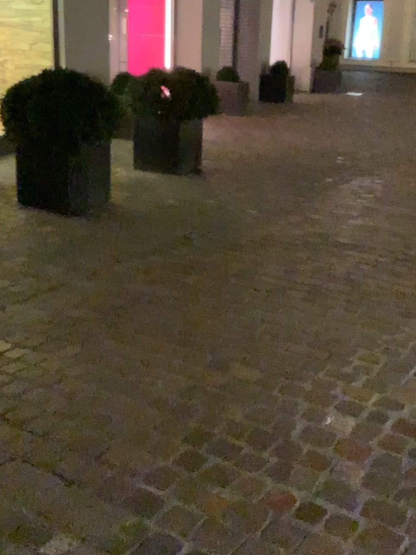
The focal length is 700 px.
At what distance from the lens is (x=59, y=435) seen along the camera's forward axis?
243 cm

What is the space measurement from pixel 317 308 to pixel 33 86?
272 cm

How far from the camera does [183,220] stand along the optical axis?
16.3 ft

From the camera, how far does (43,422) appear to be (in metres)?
2.51

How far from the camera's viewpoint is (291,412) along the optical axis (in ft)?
8.45

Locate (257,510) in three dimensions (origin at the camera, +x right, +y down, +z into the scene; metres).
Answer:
(0.15, 0.67, 2.08)

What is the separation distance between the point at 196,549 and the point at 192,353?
1.15 metres

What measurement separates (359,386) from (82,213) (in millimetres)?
2801

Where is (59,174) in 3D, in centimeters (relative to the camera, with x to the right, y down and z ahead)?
(-104, -72, 488)

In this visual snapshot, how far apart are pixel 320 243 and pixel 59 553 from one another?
9.66 feet

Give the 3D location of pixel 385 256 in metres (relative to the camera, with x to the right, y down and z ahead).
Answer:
(1.09, -0.13, 4.25)

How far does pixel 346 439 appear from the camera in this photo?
2.43m

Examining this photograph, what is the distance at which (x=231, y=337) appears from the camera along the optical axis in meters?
3.17

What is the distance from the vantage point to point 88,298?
360 centimetres

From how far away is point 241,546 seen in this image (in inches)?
76.8

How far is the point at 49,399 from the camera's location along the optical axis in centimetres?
266
